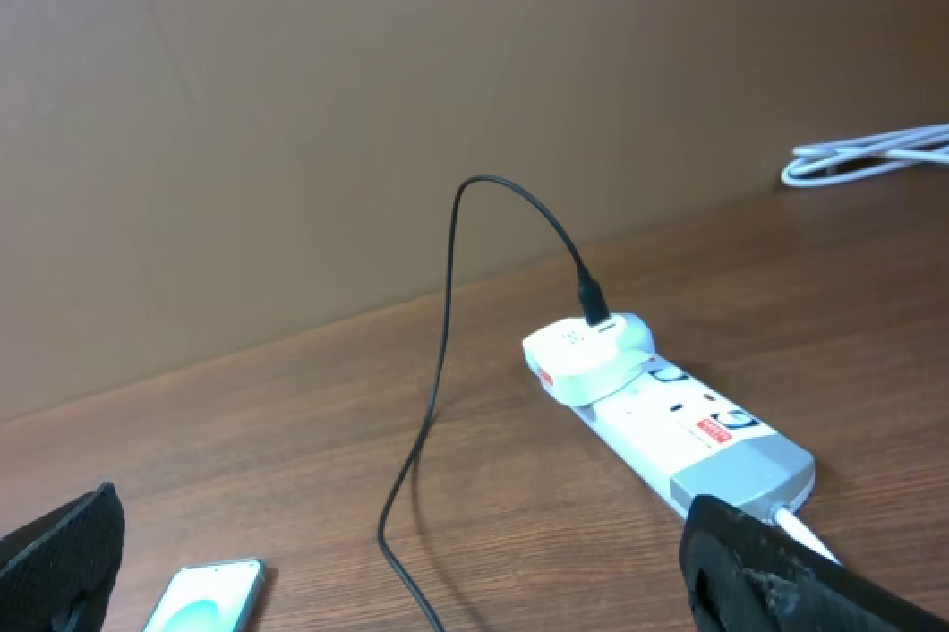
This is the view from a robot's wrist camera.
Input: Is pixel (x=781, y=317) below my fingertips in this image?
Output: No.
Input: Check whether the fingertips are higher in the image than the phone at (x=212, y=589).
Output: Yes.
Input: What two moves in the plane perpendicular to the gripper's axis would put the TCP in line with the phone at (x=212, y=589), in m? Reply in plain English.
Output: Aligning the claw with the phone at (x=212, y=589) in the gripper's own frame takes 0.117 m left and 0.230 m down.
